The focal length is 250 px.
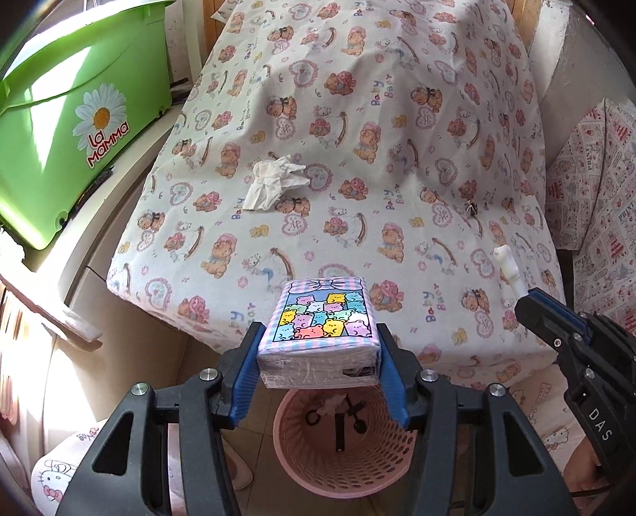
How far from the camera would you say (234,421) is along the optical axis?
0.206ft

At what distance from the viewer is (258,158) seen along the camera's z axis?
270 mm

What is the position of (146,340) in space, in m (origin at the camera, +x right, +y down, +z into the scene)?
(-0.331, 0.148, 0.377)

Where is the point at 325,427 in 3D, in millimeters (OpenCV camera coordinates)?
(21, 384, 484)

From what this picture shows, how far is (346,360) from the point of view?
96mm

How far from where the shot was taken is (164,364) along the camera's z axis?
44.9 cm

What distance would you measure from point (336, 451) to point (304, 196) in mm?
550

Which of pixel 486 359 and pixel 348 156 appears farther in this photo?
pixel 348 156

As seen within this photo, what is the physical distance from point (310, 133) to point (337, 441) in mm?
609

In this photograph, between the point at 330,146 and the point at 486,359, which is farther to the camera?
the point at 330,146

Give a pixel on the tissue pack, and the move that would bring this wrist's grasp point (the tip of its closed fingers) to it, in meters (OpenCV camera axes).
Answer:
(320, 318), offset (0.002, -0.010, -0.019)

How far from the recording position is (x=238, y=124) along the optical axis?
25.0cm

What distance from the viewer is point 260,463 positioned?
429 millimetres

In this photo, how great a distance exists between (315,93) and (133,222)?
0.258 meters

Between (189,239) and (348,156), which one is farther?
(348,156)

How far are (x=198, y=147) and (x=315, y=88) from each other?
0.154m

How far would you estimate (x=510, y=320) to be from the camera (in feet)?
0.631

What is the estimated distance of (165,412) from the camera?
60 millimetres

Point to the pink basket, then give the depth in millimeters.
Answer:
[342,472], 338 millimeters
